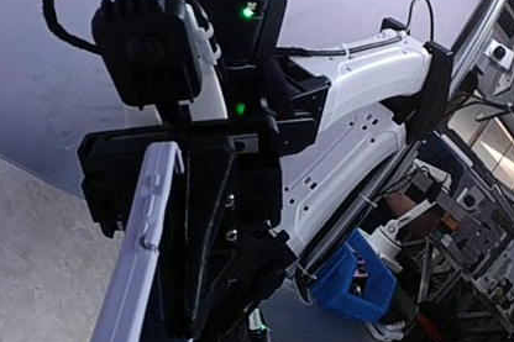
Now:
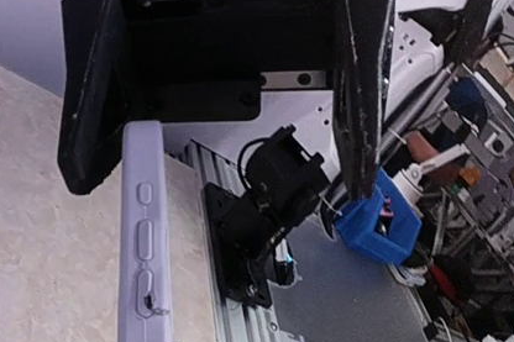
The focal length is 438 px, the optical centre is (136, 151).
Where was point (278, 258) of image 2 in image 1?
[252, 327]
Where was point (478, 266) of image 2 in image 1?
[465, 309]
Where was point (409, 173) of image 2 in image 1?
[386, 229]
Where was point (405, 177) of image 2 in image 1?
[383, 232]
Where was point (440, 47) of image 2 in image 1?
[402, 125]
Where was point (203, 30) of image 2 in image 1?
hidden
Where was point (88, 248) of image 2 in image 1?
[66, 328]
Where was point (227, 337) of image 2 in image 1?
out of view
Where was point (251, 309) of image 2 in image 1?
out of view
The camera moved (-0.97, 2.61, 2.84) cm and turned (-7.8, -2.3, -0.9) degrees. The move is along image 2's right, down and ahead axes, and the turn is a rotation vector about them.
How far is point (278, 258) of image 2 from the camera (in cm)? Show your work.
Match in image 1: (252, 327)
Lens distortion: too large to triangulate
Depth by eye ≈ 54.7 cm
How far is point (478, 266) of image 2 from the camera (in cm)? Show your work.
Match in image 1: (465, 309)
Lens distortion: too large to triangulate
Depth by eye ≈ 260.2 cm
